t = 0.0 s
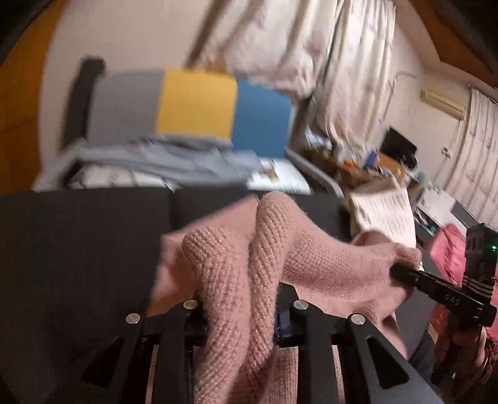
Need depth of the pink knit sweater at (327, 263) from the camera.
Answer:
about 4.8 inches
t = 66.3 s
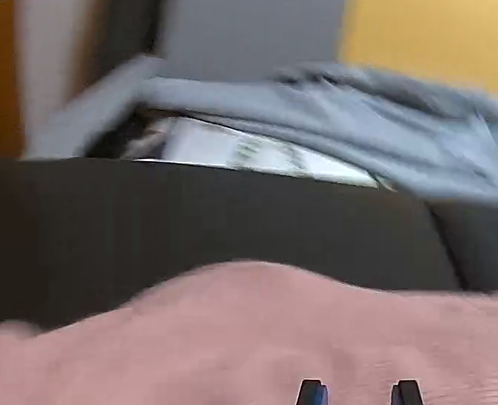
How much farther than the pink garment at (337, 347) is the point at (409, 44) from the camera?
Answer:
about 25.9 inches
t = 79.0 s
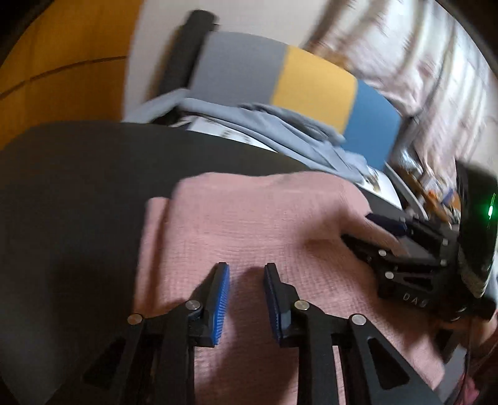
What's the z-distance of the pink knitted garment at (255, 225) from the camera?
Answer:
about 6.0 inches
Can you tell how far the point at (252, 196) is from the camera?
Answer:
about 6.8 inches
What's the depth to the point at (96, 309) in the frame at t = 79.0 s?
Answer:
about 3.9 inches
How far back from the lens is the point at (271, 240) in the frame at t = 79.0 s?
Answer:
about 5.8 inches
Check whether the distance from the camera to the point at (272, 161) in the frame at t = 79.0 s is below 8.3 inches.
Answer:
no
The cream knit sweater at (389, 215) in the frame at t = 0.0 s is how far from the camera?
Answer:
about 17.7 inches
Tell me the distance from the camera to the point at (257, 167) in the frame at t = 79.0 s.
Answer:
about 12.0 inches
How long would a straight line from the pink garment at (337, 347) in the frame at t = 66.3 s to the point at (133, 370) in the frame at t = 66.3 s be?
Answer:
about 3.9 inches
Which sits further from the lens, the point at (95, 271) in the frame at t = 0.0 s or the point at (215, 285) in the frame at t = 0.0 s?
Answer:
the point at (95, 271) in the frame at t = 0.0 s
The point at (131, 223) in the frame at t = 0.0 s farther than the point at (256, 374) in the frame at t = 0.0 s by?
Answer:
about 10.3 inches
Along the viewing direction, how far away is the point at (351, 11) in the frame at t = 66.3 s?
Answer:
about 33.9 inches
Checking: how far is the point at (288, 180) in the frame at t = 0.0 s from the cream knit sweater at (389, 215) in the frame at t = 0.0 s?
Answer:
about 20.8 inches
